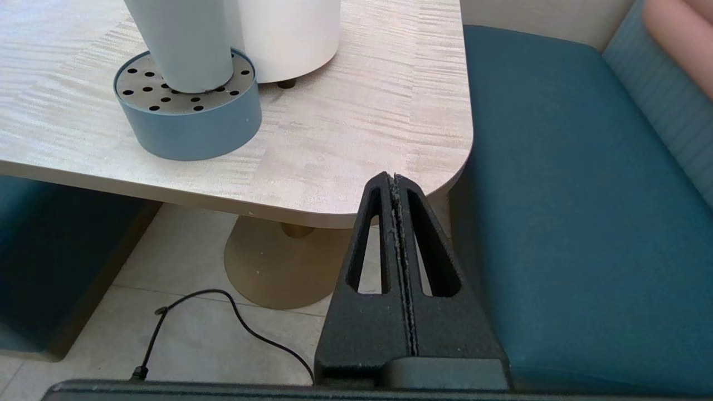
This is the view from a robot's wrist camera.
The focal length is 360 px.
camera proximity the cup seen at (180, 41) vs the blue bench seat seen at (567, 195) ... cup
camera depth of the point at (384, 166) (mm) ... 293
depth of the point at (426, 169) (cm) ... 29.2
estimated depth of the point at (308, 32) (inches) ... 13.7
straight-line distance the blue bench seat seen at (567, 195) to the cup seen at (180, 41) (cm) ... 68.7
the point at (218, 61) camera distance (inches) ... 11.2
